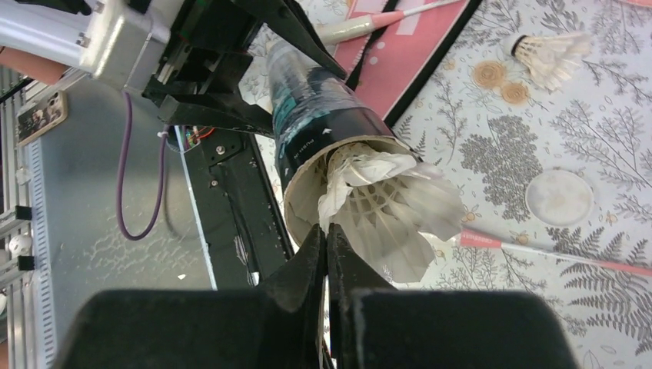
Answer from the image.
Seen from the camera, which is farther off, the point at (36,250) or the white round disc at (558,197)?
the point at (36,250)
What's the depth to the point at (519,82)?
414 mm
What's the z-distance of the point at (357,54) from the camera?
482 mm
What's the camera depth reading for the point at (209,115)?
253 mm
